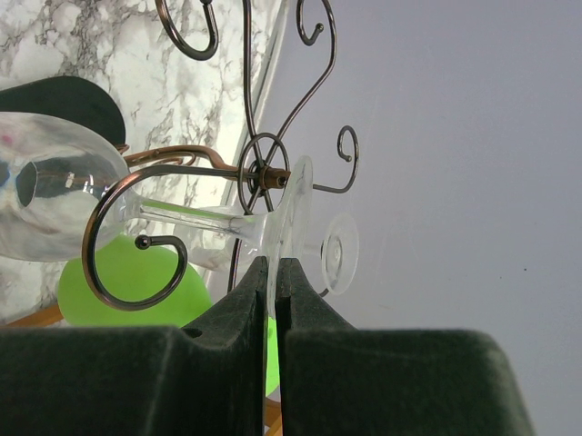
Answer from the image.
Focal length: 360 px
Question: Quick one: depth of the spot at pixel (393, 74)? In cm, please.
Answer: ~63.1 centimeters.

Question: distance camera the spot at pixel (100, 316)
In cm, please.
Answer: ~25.2 centimeters.

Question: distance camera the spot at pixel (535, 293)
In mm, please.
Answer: ~453 millimeters.

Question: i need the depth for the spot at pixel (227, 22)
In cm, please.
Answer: ~62.1 centimeters.

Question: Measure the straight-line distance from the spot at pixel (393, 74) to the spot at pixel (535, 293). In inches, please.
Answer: ~16.4 inches.

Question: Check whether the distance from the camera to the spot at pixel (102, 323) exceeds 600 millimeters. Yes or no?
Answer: No.

